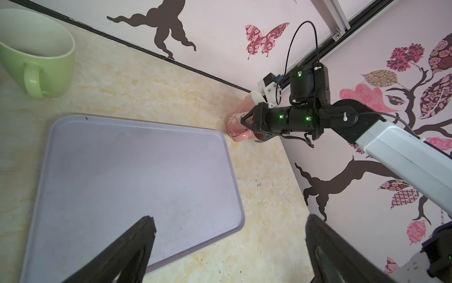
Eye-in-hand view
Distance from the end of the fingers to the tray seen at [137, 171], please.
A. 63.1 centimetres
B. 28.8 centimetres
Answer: B. 28.8 centimetres
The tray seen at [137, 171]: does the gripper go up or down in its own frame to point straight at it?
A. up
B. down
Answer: B. down
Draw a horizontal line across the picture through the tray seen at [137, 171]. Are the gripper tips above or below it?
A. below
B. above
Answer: A. below
